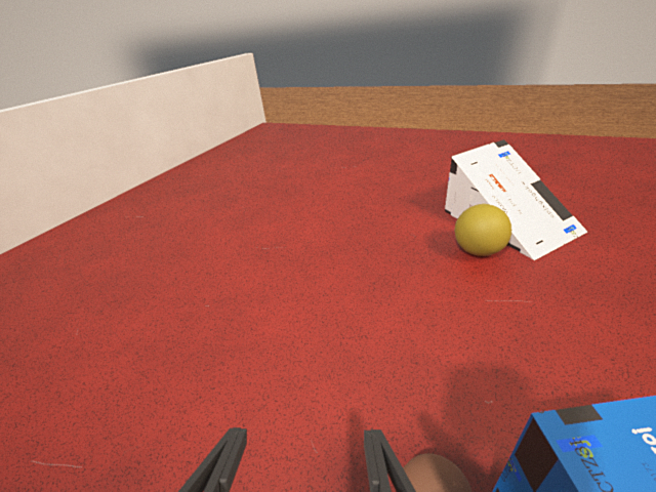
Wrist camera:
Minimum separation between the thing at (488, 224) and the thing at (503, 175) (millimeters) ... 6 mm
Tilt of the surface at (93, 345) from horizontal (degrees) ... 0°
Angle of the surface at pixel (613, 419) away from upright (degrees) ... 90°
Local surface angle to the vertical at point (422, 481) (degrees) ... 68°
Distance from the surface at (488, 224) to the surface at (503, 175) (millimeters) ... 113 mm
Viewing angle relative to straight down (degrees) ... 55°
